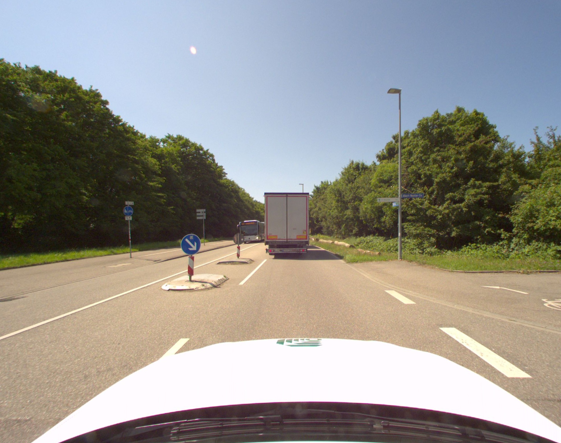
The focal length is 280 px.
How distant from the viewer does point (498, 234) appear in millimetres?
13090

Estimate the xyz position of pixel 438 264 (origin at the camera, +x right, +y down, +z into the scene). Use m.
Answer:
(5.94, 1.58, 10.01)

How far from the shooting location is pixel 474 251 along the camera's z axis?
1277 centimetres

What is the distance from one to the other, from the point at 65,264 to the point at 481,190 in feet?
69.2

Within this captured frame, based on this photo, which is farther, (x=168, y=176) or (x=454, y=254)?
(x=168, y=176)

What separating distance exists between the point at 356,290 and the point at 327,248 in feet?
52.8

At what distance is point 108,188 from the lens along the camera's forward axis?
114ft

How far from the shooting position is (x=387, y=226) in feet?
76.6

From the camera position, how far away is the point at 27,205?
21863 millimetres

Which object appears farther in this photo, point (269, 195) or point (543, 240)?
point (269, 195)

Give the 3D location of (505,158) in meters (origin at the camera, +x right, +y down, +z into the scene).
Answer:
(12.08, -3.35, 14.38)

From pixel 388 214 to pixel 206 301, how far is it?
19.0m

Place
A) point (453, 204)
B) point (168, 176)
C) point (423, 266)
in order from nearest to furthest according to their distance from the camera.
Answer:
point (423, 266), point (453, 204), point (168, 176)

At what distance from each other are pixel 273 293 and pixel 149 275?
6.02 meters

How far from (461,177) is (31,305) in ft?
60.9

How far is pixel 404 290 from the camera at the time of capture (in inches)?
276

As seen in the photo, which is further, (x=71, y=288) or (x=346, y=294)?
(x=71, y=288)

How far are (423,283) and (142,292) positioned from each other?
7.64 m

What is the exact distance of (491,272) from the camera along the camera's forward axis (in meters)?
8.44

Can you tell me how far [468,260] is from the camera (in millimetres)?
9789

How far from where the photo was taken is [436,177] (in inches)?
613

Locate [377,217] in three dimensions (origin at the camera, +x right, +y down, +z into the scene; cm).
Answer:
(881, -31, 2459)

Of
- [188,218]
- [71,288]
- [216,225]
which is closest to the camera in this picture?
[71,288]
